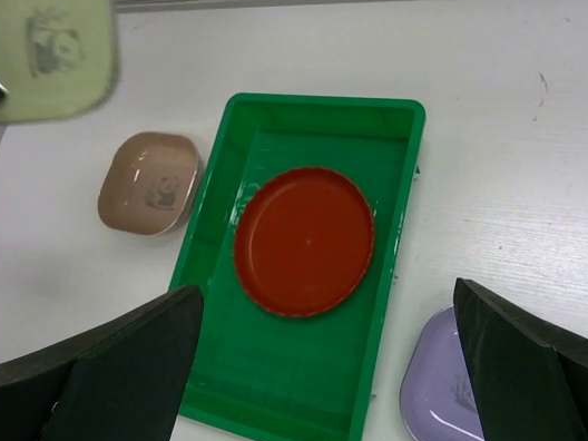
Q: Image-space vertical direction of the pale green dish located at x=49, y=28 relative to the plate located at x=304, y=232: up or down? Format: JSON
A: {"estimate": "up"}
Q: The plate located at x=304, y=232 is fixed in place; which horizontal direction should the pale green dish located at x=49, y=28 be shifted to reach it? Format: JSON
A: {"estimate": "right"}
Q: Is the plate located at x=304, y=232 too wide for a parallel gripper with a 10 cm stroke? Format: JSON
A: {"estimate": true}
